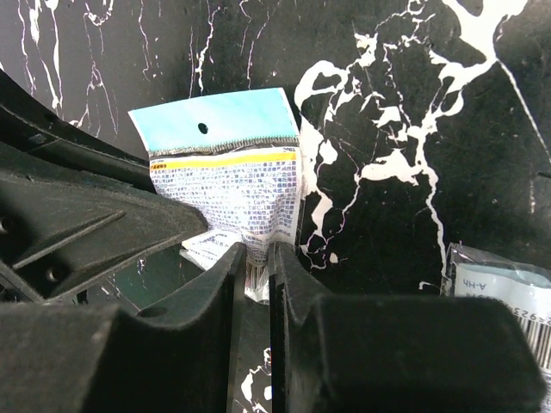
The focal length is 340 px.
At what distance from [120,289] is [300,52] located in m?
0.24

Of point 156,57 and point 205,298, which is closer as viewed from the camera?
point 205,298

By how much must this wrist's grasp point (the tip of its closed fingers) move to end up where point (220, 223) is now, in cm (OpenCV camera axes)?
(-1.6, -1.1, 0.1)

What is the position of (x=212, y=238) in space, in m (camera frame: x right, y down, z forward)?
(-0.030, 0.014, 0.159)

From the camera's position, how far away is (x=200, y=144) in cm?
14.2

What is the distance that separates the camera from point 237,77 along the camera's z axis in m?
0.14

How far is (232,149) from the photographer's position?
0.448 feet

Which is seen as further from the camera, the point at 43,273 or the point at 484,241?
the point at 43,273

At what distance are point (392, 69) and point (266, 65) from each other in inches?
1.88

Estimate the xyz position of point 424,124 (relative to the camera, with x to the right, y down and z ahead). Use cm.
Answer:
(4.5, -2.6, 10.1)

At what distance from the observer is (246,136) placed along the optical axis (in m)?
0.13

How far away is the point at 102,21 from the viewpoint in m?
0.18

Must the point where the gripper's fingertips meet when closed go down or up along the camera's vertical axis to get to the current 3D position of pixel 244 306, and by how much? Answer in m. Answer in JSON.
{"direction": "down", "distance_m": 0.036}

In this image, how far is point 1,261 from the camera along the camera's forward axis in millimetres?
133

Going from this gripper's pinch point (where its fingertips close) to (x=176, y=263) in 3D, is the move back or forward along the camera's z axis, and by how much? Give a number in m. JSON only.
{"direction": "forward", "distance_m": 0.064}

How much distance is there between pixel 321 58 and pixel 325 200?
51 millimetres

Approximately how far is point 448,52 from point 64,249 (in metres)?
0.16

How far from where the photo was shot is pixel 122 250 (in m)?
0.15

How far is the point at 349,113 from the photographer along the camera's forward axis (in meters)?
0.11

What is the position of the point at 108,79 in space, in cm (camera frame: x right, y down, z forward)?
(-9.6, -7.4, 19.1)

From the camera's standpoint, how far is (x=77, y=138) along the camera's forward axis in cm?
15.3

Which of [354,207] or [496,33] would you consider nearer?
[496,33]

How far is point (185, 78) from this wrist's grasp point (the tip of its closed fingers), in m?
0.08

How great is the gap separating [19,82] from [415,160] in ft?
1.00

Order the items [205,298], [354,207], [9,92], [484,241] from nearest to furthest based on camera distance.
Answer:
[205,298]
[484,241]
[354,207]
[9,92]

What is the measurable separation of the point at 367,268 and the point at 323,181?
38 millimetres

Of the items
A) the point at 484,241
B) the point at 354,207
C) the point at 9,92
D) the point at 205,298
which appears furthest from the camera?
the point at 9,92
